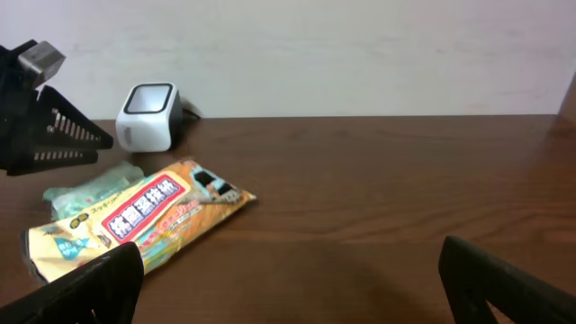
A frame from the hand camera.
Tell me how much farther the gripper must advance to line up with the packet located at (160,212).
Answer:
7.0 inches
